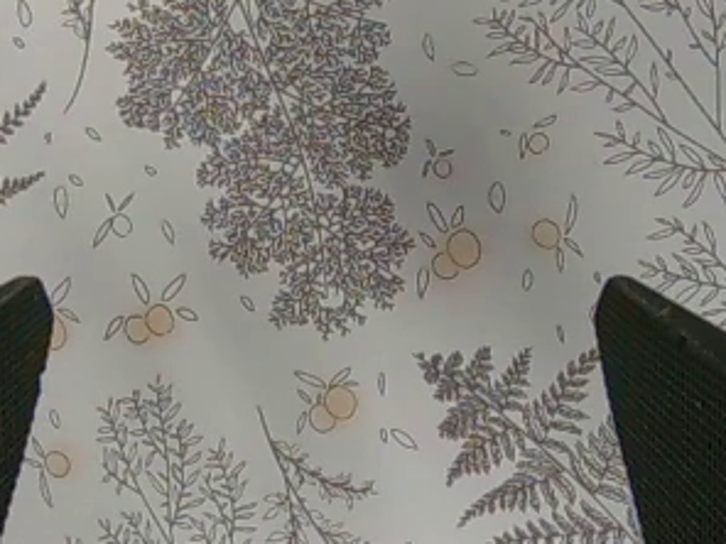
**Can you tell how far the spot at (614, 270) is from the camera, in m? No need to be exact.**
Depth: 0.28 m.

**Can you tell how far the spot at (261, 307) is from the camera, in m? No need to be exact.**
Depth: 0.30 m.

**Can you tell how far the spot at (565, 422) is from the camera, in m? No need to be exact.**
Depth: 0.29 m.

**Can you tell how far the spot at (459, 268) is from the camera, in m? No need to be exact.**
Depth: 0.29 m.

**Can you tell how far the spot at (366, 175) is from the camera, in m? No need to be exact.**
Depth: 0.29 m.

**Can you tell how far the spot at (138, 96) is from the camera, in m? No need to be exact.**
Depth: 0.29 m.

